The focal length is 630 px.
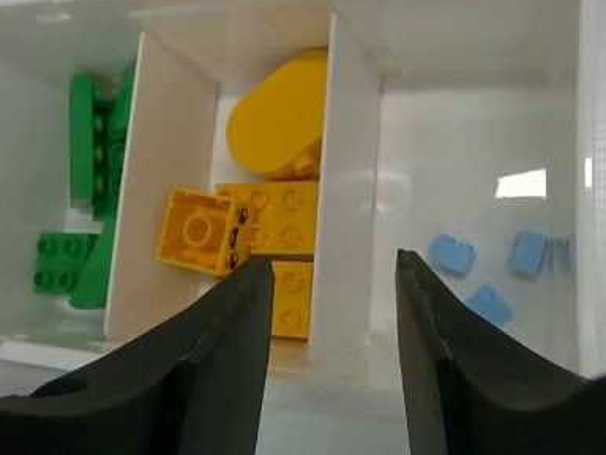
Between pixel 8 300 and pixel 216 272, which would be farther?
pixel 8 300

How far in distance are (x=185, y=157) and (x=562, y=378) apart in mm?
236

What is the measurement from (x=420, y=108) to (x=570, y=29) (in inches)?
3.88

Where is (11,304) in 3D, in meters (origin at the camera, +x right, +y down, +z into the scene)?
(-0.142, 0.037, 0.319)

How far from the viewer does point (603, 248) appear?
0.24 meters

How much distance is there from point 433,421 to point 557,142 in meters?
0.20

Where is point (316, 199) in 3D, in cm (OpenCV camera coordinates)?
(0.6, -1.2, 26.2)

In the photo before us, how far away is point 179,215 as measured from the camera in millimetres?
270

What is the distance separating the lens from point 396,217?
27.1 cm

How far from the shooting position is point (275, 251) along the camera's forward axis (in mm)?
270

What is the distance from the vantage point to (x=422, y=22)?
0.738 ft

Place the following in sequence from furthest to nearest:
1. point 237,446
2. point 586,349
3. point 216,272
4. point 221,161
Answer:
point 221,161
point 216,272
point 586,349
point 237,446

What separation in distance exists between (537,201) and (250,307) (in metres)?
0.17

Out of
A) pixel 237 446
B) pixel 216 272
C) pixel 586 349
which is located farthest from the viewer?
pixel 216 272

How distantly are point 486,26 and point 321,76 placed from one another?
7.1 centimetres

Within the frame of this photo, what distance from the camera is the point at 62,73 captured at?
0.32 metres

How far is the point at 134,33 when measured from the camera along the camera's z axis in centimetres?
26.5

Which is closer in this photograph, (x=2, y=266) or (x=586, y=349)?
(x=586, y=349)

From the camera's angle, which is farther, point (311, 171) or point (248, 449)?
point (311, 171)

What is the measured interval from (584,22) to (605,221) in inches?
4.14

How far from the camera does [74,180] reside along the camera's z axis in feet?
1.04

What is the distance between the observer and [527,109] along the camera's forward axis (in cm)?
25.5

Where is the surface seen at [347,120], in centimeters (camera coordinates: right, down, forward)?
(1.7, -4.1, 23.8)
